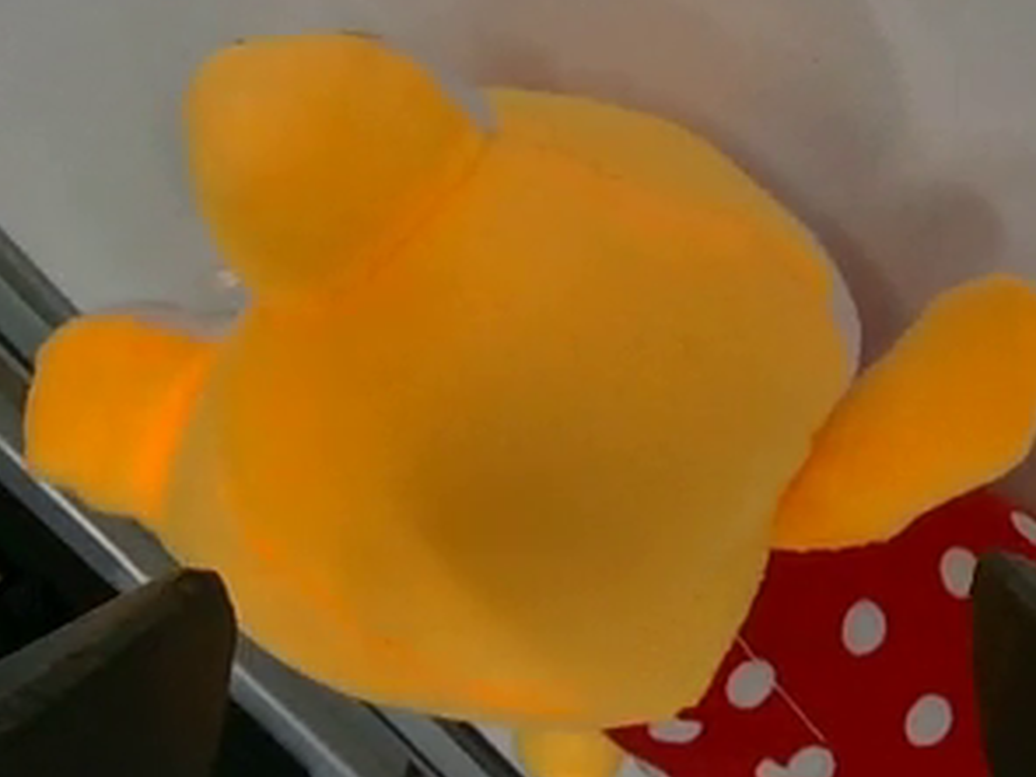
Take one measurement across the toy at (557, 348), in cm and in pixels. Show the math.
Real span ≈ 9.0 cm
Endpoints: (398, 701), (661, 121)
Apparent span = √((661 − 398)² + (701 − 121)²) = 637 px
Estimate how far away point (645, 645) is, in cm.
19.9
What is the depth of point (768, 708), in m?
0.21
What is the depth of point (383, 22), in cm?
23.5
